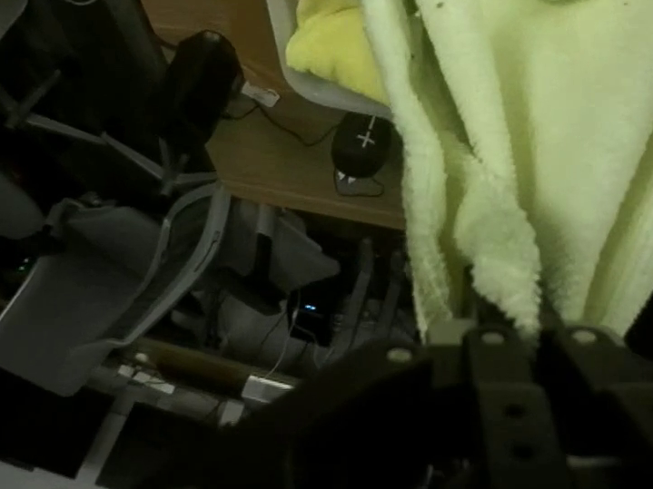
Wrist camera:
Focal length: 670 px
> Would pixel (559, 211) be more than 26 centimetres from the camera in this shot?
No
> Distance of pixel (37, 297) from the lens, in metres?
About 2.523 metres
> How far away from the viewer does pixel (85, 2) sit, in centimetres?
About 222.0 centimetres
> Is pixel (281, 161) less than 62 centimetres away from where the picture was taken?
No
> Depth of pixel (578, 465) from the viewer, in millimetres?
About 94 millimetres
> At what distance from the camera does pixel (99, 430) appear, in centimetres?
About 323.0 centimetres
